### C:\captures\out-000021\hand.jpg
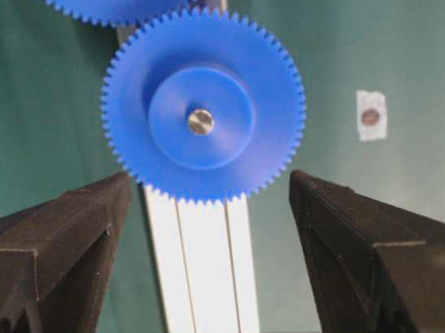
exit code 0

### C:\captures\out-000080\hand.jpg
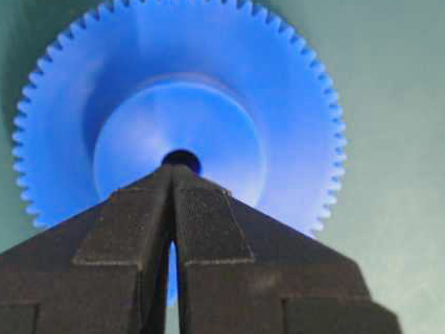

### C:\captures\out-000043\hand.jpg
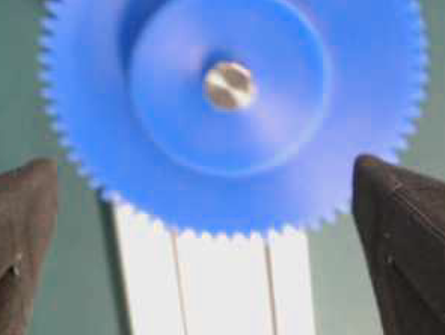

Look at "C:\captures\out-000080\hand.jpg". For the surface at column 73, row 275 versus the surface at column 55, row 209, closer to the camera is the surface at column 73, row 275.
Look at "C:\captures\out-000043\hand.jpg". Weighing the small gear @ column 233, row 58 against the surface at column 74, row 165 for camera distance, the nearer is the small gear @ column 233, row 58.
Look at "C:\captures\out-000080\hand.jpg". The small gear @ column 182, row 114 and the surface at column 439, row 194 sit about 10.2 centimetres from each other.
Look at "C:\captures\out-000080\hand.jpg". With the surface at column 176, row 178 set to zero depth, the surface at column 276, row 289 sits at -5.8 centimetres.
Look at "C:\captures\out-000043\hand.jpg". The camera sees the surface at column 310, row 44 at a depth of 21.4 centimetres.
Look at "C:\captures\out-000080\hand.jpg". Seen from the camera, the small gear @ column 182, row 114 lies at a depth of 20.7 centimetres.
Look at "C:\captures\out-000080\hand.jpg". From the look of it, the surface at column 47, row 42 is 21.8 centimetres from the camera.
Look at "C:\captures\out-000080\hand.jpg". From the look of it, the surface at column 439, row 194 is 24.4 centimetres from the camera.
